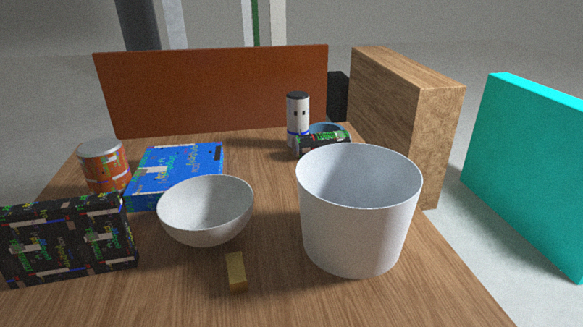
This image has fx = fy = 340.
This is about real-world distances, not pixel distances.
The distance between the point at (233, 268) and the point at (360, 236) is 181 millimeters.
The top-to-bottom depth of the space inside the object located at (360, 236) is 130 millimeters.
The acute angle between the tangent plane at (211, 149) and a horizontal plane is 0°.
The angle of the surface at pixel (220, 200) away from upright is 38°.
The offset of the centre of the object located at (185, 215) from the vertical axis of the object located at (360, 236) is 231 millimeters.
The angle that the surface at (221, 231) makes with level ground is 83°.
